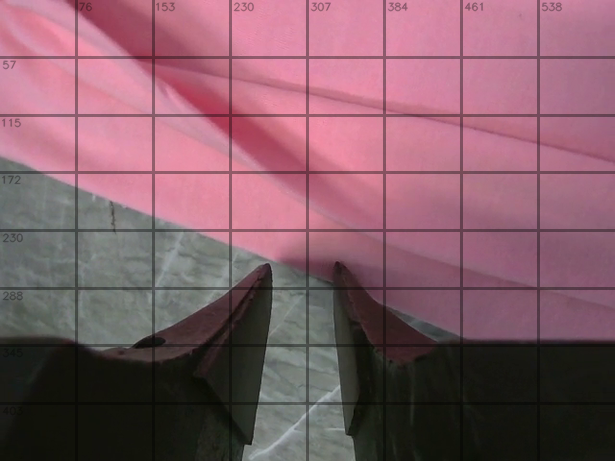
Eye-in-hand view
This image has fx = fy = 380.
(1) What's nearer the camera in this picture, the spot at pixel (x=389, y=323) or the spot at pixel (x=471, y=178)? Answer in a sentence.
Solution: Out of the spot at pixel (x=389, y=323) and the spot at pixel (x=471, y=178), closest to the camera is the spot at pixel (x=389, y=323).
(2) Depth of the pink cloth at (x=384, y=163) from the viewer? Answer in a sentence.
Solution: The z-distance from the camera to the pink cloth at (x=384, y=163) is 0.12 meters.
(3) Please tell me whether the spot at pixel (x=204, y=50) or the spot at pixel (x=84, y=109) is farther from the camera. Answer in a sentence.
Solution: For the spot at pixel (x=204, y=50) versus the spot at pixel (x=84, y=109), the deeper object is the spot at pixel (x=84, y=109).
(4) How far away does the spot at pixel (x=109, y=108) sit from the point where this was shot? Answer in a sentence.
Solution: The image puts the spot at pixel (x=109, y=108) at a depth of 0.15 meters.
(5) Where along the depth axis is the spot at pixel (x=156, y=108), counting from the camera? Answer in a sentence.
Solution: The spot at pixel (x=156, y=108) appears at a camera distance of 0.13 meters.
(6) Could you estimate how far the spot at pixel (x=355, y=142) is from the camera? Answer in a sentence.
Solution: Seen from the camera, the spot at pixel (x=355, y=142) lies at a depth of 0.12 meters.
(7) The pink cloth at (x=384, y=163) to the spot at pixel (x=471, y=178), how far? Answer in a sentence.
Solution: Between the pink cloth at (x=384, y=163) and the spot at pixel (x=471, y=178), the distance is 0.03 meters.
